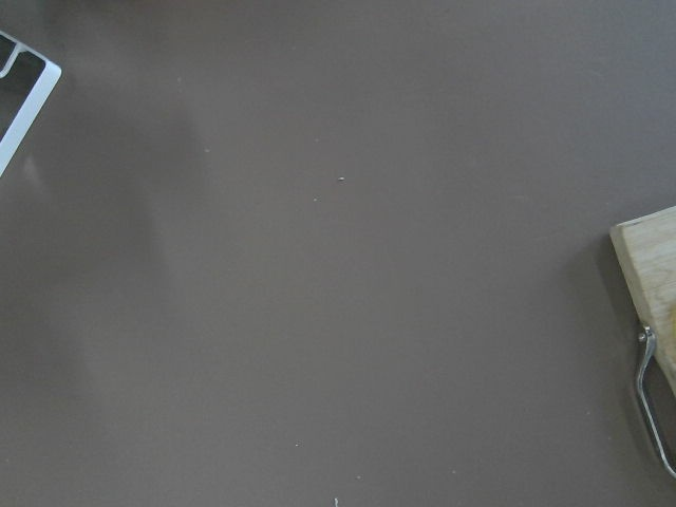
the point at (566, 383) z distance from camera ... 0.29m
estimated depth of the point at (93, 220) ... 0.31m
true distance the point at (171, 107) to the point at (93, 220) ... 0.09m
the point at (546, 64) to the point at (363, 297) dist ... 0.18m
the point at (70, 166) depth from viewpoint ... 0.31m
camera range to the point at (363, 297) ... 0.30m
